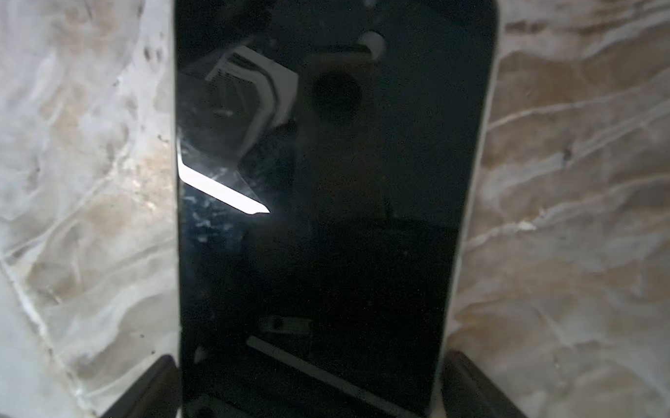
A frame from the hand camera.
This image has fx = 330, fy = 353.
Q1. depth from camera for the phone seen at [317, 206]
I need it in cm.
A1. 8.7 cm.

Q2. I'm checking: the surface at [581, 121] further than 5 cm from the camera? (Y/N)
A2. Y.

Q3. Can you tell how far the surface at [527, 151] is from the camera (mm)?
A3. 86 mm.

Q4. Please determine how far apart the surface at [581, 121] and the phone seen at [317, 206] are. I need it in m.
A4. 0.068 m.

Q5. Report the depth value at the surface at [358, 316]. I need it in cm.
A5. 9.6 cm.

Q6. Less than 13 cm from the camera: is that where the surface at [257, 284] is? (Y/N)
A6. Y.

